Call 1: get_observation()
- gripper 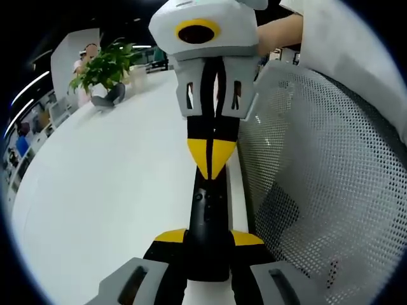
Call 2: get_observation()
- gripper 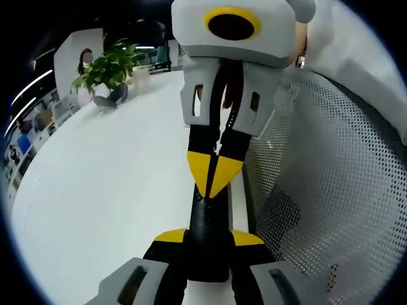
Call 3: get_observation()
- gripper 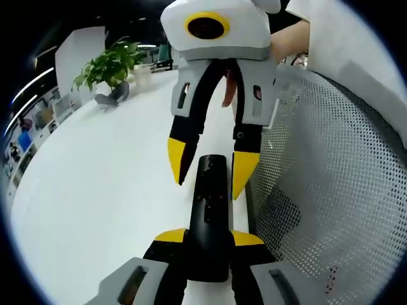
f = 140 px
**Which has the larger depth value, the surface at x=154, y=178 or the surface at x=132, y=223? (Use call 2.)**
surface at x=154, y=178

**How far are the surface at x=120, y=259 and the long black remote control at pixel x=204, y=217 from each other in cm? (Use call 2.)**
11.7

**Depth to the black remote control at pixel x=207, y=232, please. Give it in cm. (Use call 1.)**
11.4

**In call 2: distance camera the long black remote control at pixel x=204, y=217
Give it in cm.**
13.4

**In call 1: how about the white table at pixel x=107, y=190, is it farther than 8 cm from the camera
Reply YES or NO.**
YES

